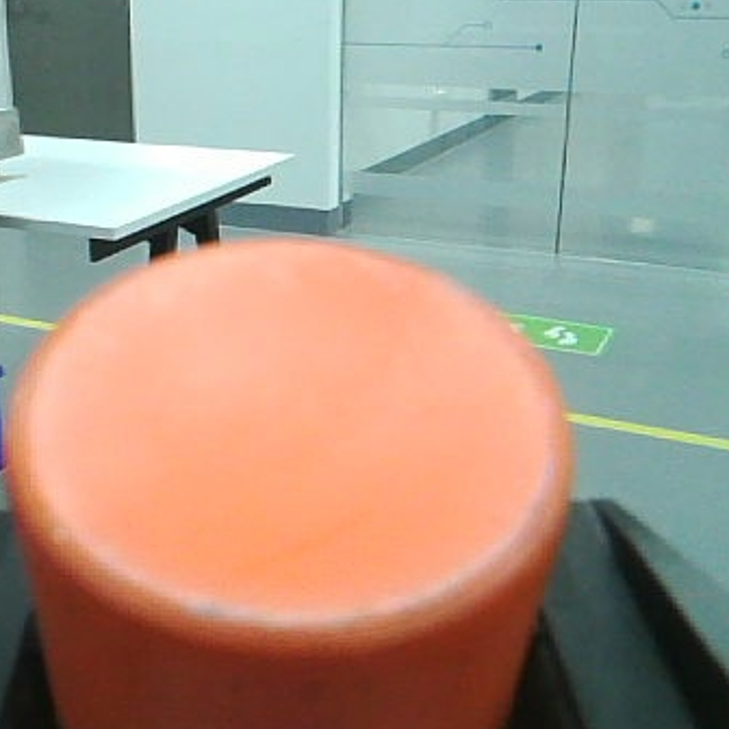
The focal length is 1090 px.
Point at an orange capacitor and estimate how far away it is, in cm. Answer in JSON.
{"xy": [287, 536], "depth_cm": 7.2}
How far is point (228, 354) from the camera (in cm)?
8.4
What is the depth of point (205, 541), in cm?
7.2
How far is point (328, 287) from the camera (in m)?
0.090
